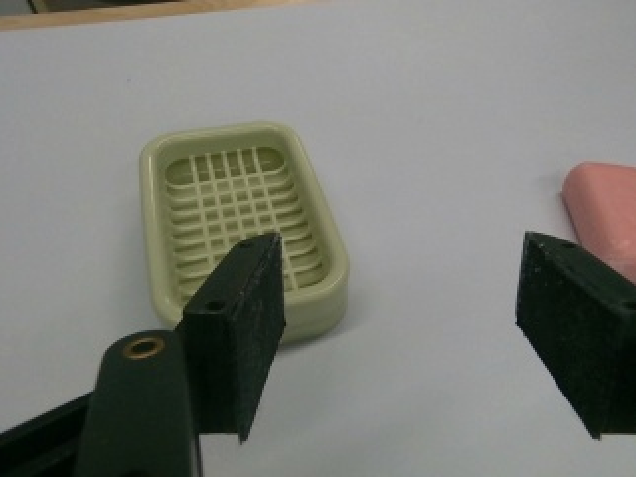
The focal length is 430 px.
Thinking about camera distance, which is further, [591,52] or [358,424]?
[591,52]

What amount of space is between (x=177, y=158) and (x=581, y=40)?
16.19 inches

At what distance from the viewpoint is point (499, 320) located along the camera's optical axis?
21.2 cm

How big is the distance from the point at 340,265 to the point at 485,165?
0.500 ft

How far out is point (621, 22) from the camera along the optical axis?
44.4 centimetres

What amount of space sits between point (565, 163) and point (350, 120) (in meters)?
0.15

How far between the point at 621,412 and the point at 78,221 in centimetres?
25.1

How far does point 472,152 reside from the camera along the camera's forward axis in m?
0.29

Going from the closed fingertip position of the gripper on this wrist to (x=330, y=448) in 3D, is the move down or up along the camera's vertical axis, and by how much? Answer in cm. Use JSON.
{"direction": "down", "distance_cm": 7.7}

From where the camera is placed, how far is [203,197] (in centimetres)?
23.4

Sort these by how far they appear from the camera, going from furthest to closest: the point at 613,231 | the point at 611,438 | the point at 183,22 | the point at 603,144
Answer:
the point at 183,22
the point at 603,144
the point at 613,231
the point at 611,438

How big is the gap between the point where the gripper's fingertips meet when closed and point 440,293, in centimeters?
11.9

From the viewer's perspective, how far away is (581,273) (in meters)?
0.08

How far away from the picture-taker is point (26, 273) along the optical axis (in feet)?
0.72

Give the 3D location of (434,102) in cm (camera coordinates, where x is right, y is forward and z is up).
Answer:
(9.0, 32.7, 10.6)

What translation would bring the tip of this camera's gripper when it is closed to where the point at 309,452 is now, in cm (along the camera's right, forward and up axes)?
(-2.3, 6.1, -7.8)

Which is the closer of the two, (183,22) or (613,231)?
(613,231)

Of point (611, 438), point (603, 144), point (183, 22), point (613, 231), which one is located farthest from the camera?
point (183, 22)

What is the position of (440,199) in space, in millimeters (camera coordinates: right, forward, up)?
(76, 263, 24)

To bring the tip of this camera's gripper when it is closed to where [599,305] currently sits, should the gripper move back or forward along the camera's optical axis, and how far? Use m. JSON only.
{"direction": "back", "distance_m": 0.043}

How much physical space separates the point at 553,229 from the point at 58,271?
0.27 meters

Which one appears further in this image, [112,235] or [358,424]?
[112,235]

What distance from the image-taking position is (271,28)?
15.06 inches

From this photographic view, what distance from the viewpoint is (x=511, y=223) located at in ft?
0.83

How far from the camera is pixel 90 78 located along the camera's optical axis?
322 millimetres

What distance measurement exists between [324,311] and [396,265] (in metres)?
0.06

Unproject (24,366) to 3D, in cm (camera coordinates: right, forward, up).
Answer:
(-12.2, 19.2, -5.4)
